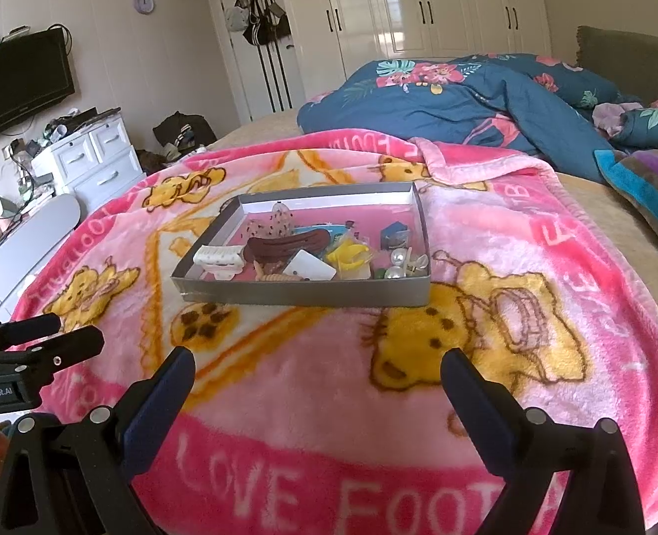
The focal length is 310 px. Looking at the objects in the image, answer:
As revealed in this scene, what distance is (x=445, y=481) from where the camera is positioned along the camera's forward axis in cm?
15.9

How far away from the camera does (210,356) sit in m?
0.279

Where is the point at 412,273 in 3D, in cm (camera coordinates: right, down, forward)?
(8.3, 0.6, 29.4)

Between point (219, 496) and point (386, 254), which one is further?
point (386, 254)

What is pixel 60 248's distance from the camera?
1.591ft

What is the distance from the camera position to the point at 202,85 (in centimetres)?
247.2

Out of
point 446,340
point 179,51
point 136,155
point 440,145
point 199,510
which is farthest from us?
point 179,51

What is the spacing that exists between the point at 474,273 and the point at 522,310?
0.248 ft

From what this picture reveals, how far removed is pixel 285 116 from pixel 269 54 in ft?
6.859

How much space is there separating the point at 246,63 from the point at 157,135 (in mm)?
1584

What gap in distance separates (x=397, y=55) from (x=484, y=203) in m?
2.445

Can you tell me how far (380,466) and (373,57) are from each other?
2.805m

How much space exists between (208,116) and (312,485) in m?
3.225

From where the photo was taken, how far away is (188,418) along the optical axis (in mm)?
225

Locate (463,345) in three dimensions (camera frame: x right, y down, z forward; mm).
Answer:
(118, 69, 243)

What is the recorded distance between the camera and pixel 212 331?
1.002 feet

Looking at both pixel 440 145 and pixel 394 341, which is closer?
pixel 394 341

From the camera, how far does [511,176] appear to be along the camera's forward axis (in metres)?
0.481

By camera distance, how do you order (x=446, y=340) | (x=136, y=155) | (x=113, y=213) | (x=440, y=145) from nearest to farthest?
(x=446, y=340) < (x=440, y=145) < (x=113, y=213) < (x=136, y=155)

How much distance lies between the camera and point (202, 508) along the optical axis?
0.542ft

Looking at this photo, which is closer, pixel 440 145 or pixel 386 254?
pixel 386 254

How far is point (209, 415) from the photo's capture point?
227mm

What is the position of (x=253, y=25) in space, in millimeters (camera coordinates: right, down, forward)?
(-793, -2625, 2450)
